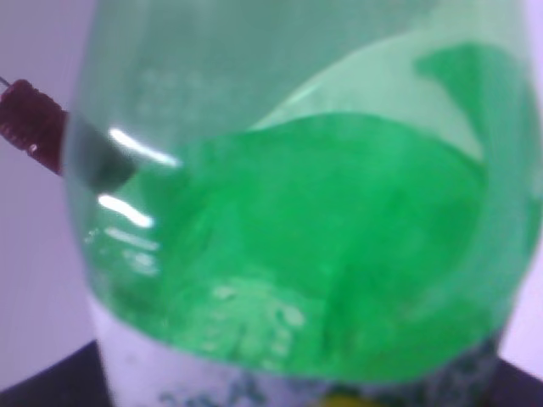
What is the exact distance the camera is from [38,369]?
11.16 inches

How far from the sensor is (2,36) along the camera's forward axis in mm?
297

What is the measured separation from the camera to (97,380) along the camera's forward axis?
67mm

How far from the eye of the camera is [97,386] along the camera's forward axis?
0.065m
